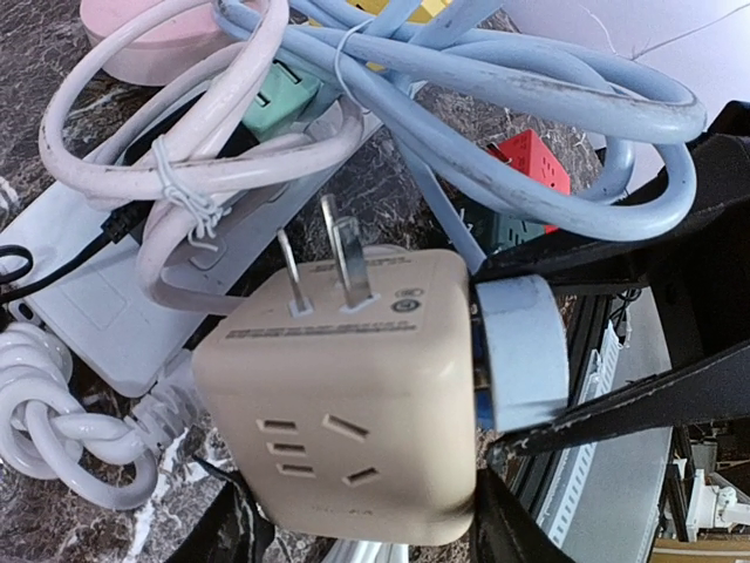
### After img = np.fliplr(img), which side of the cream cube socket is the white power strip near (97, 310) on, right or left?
right

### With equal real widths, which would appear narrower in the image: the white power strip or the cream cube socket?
the white power strip

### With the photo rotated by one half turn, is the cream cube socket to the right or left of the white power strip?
left

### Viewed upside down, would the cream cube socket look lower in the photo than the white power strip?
no

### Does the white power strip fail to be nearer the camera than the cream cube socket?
yes

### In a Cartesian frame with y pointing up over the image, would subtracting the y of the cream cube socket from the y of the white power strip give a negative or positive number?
positive

